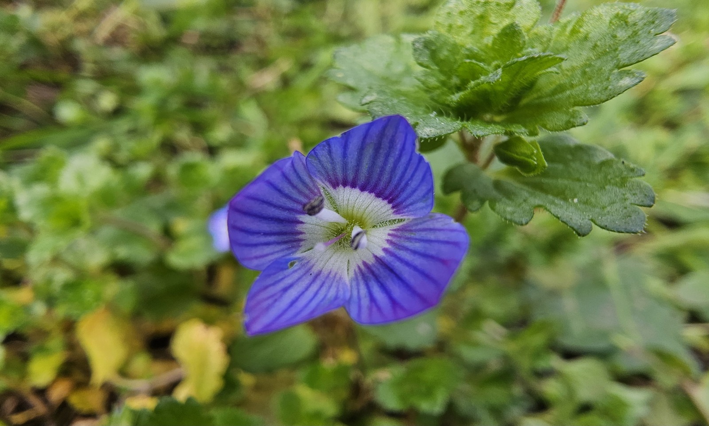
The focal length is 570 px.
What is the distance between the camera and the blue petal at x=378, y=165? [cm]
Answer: 2.7 cm.
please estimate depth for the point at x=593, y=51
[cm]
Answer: 2.7 cm.
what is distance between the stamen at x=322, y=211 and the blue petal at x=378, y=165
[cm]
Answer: 0.4 cm.
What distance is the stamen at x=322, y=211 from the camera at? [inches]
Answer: 1.1 in.
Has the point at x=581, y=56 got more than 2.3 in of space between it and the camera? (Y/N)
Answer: N.
